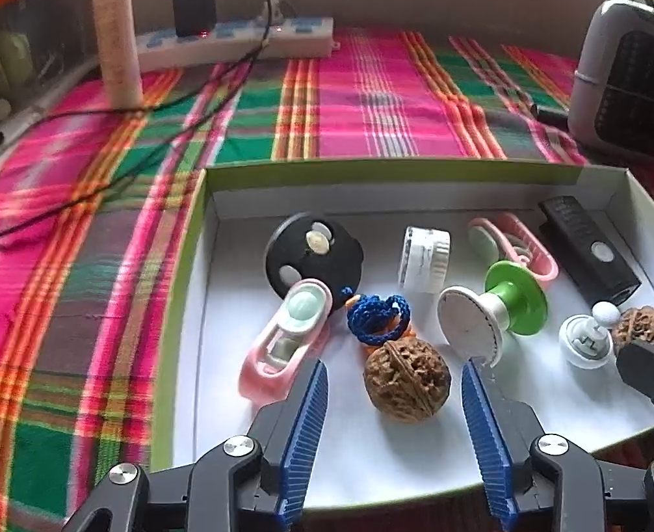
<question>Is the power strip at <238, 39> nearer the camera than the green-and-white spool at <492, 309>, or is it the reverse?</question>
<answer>the green-and-white spool</answer>
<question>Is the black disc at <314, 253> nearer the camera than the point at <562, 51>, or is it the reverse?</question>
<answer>the black disc at <314, 253></answer>
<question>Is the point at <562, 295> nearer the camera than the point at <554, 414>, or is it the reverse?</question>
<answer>the point at <554, 414></answer>
